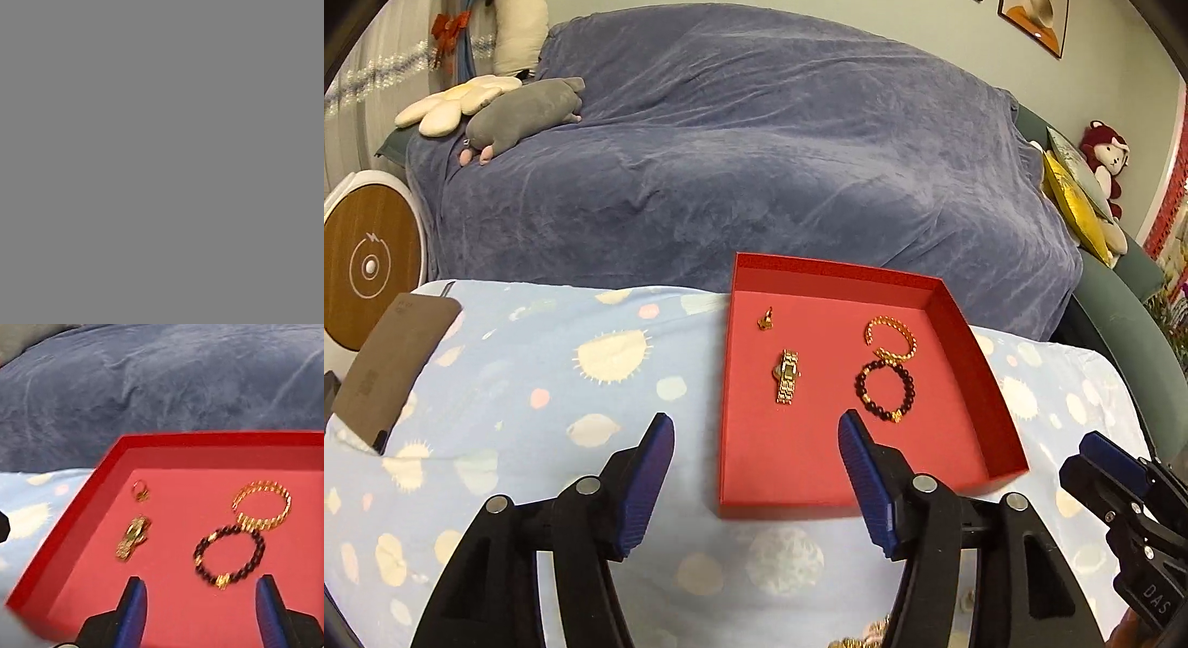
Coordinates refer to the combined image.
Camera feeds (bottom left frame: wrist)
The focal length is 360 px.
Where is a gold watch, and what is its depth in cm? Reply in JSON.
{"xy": [132, 538], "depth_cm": 33.0}
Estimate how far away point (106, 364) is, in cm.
83.8
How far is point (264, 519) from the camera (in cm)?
32.9
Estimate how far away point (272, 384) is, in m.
0.71
